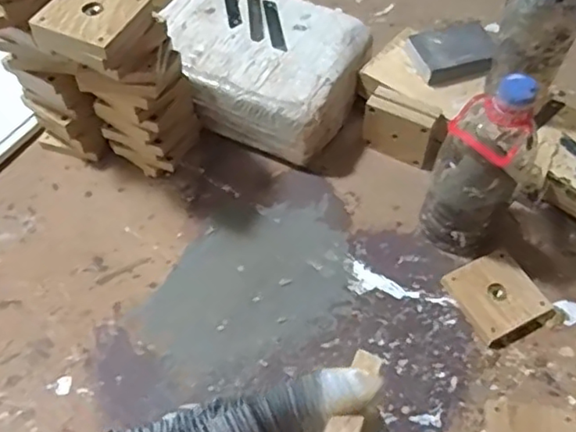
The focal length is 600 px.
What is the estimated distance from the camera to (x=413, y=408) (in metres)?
0.60

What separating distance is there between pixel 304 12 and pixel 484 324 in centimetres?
44.1

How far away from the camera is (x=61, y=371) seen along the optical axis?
23.53 inches

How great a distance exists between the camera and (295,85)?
0.70m

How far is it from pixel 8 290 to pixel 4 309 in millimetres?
23

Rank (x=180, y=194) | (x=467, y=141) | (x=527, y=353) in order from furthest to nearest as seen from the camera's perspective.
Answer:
(x=180, y=194) → (x=527, y=353) → (x=467, y=141)

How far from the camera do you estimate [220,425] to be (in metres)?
0.30

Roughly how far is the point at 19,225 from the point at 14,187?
57mm

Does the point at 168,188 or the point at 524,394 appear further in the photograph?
the point at 168,188

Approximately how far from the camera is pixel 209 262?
0.68 meters

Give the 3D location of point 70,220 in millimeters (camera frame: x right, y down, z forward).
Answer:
(-258, 5, 709)

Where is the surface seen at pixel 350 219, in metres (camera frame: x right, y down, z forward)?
(0.074, 0.004, 0.719)

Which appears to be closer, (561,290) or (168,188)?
(561,290)

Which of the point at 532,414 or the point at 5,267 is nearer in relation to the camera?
the point at 532,414

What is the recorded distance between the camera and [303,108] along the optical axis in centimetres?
68.5

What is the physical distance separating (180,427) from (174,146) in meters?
0.48

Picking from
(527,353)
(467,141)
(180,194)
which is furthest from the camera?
(180,194)

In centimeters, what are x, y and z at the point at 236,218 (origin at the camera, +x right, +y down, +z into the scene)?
(-6.2, 0.2, 71.7)

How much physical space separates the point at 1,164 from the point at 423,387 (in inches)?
22.27

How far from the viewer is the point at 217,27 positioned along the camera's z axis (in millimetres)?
755

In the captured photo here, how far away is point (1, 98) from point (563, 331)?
744mm

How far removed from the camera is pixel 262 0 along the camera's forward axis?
784 mm

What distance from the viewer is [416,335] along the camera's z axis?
0.64 metres
